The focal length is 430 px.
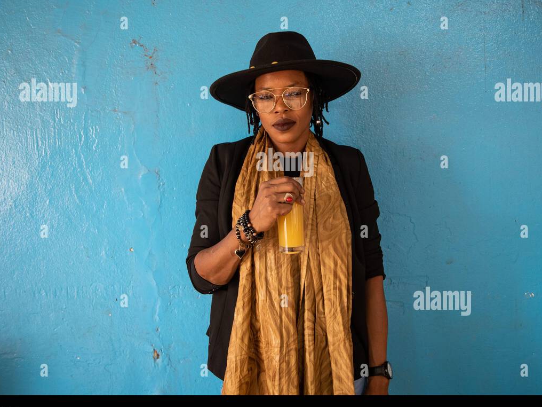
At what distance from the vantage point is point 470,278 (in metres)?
1.96

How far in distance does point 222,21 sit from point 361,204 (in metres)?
1.06

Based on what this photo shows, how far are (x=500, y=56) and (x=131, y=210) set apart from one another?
182 centimetres

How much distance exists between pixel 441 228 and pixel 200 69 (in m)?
1.32

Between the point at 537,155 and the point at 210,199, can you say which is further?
the point at 537,155

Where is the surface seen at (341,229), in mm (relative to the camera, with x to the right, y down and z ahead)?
(248, 92, 1509)

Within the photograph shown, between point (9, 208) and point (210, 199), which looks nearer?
point (210, 199)

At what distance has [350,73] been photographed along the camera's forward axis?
1522 mm

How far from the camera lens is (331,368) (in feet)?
5.05

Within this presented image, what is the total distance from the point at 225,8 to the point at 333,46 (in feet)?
1.70

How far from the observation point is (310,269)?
1.51 metres

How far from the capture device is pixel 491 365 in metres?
1.97

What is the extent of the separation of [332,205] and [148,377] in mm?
1216

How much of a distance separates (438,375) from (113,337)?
4.95 feet

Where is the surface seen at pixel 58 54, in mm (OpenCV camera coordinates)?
(-976, -686, 1979)

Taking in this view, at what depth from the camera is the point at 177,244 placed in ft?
6.54

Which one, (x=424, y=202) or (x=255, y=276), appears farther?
(x=424, y=202)

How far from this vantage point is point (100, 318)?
80.0 inches

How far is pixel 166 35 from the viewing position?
195cm

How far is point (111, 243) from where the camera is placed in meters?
2.01

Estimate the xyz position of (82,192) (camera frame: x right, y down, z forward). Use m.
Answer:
(-0.87, -0.05, 2.00)
